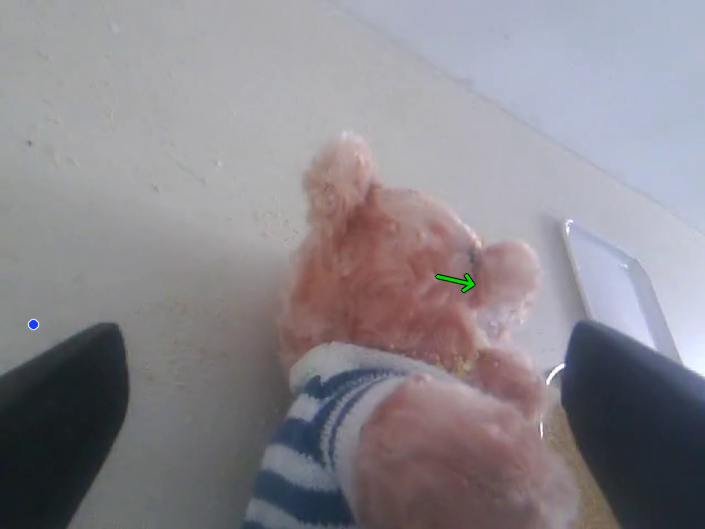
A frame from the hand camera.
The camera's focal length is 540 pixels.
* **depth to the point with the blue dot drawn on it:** 21.5 cm
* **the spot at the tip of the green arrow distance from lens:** 22.6 cm
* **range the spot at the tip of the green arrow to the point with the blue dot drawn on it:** 17.6 cm
